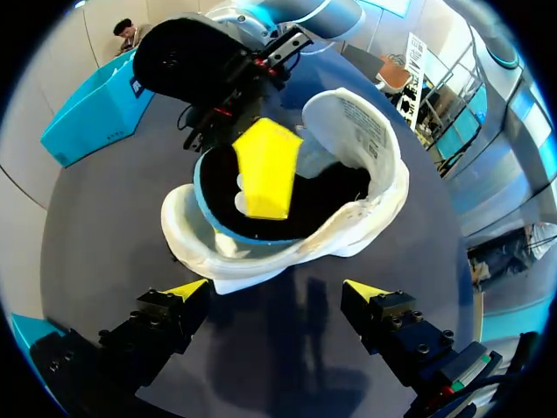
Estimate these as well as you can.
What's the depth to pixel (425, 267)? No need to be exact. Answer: around 21 cm
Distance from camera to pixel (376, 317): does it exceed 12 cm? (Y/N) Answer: N
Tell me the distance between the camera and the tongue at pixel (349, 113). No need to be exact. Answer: around 9 cm
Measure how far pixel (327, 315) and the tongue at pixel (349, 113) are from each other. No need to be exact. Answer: around 20 cm
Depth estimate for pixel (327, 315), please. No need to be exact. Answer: around 18 cm
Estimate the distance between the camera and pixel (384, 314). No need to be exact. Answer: around 6 cm
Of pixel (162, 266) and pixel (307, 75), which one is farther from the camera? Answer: pixel (307, 75)
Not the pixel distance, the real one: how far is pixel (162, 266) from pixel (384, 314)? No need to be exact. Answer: around 23 cm
